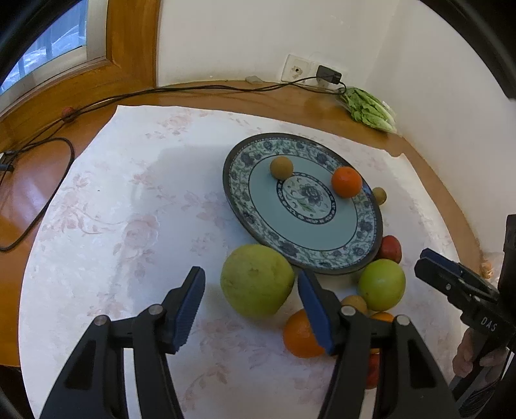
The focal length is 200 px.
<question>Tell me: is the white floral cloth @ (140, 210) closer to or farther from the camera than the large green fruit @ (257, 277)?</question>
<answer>Farther.</answer>
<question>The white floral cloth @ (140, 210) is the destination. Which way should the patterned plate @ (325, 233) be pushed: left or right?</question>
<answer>Left.</answer>
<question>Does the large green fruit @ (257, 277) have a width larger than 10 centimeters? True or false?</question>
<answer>False.</answer>
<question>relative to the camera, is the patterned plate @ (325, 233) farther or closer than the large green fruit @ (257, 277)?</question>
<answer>Farther.</answer>
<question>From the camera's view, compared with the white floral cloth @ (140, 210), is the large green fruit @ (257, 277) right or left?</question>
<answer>Right.</answer>
